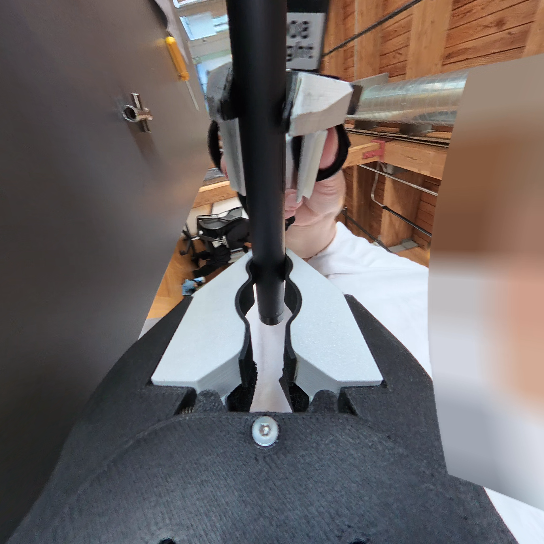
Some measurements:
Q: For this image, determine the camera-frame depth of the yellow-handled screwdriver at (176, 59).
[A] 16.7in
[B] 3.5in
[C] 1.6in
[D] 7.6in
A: A
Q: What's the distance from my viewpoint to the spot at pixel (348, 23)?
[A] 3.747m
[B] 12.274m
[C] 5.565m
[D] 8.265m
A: A
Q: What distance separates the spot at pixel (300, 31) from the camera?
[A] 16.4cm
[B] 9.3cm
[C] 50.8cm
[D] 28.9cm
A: A
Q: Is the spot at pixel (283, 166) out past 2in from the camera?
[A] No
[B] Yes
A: B
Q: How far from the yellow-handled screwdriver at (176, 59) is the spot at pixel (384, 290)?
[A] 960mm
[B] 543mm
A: B
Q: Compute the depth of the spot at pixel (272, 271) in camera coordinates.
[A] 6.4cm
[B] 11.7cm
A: B
